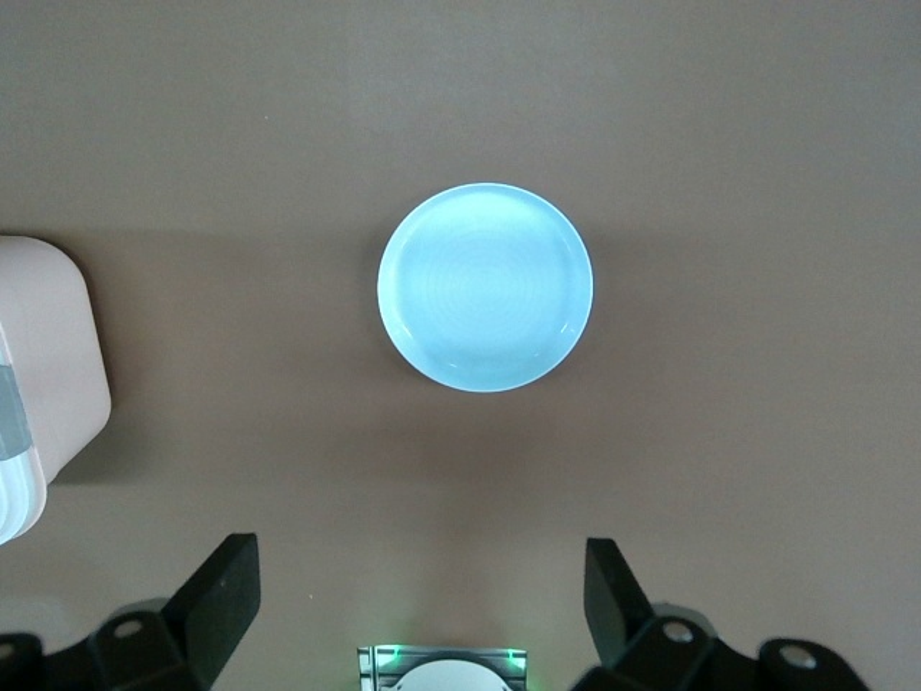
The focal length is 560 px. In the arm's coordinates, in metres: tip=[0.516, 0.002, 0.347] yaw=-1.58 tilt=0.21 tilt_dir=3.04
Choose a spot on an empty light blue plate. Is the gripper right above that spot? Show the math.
Empty light blue plate: pixel (485, 285)
Going straight down, the gripper lands at: (455, 289)
Offset right in the image ≈ 0.026 m
Offset up in the image ≈ 0.003 m
Image right, in the arm's axes = (cos(yaw), sin(yaw)) = (cos(-1.58), sin(-1.58)) = (-0.009, -1.000)
Image up, in the arm's axes = (-sin(yaw), cos(yaw)) = (1.000, -0.009)
Move = offset right × image right + offset up × image up = 0.026 × (-0.009, -1.000) + 0.003 × (1.000, -0.009) = (0.003, -0.026) m
New position = tip + move = (0.516, 0.002) + (0.003, -0.026) = (0.519, -0.024) m
Distance to move = √(0.003² + (-0.026)²) = 0.026 m
Lined up (within 0.02 m)? 0.026 ≥ 0.02, so no
